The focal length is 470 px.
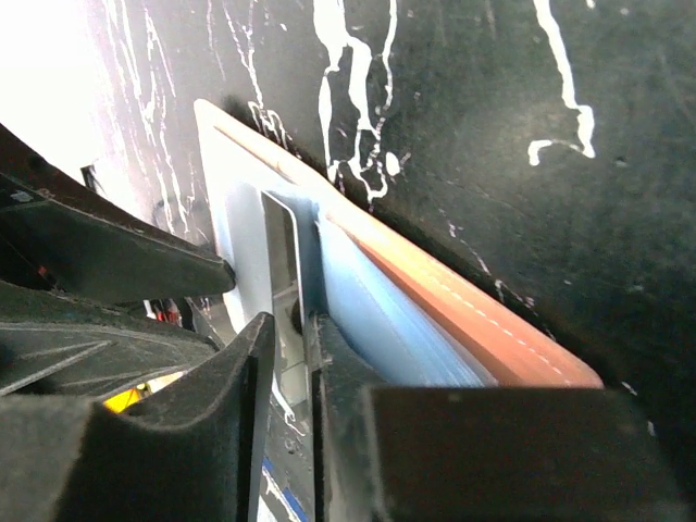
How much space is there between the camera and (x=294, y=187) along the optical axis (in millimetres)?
127

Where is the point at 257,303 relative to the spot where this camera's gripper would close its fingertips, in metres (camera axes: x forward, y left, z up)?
(0.023, 0.014, 0.003)

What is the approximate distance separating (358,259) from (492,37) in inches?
2.09

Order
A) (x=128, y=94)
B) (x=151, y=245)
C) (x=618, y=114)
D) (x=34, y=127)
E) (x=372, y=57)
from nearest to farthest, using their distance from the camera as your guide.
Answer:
(x=618, y=114)
(x=372, y=57)
(x=151, y=245)
(x=128, y=94)
(x=34, y=127)

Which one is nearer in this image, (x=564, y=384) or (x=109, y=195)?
(x=564, y=384)

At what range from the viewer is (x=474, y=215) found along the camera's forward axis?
89 mm

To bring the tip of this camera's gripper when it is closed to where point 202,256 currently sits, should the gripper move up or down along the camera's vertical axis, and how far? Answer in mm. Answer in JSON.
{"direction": "up", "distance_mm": 21}

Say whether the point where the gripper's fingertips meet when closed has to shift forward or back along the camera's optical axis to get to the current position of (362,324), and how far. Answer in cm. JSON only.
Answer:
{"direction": "back", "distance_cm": 3.1}

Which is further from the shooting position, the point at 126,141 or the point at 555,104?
the point at 126,141

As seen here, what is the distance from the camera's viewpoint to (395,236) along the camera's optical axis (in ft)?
0.345

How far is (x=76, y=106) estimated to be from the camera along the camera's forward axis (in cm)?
52.0

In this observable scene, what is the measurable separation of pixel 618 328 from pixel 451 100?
0.046 m

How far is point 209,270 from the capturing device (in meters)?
0.181

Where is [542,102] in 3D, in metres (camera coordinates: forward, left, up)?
(0.072, -0.029, 0.023)

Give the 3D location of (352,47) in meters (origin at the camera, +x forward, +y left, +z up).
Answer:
(0.102, -0.001, 0.046)

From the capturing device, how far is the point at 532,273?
83 millimetres

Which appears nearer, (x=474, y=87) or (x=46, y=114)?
(x=474, y=87)

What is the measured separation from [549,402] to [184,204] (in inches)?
9.93

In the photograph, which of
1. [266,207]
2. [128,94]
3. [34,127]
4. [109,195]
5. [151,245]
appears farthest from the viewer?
[34,127]

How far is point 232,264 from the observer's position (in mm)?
186

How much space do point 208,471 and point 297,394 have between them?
0.391ft

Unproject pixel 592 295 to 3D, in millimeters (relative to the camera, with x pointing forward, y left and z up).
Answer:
(75, -37, -5)

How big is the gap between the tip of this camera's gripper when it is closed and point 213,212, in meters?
0.064

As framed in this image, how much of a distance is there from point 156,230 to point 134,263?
1.6cm

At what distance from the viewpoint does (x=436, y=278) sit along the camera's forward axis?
96mm

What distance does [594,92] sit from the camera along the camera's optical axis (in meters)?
0.066
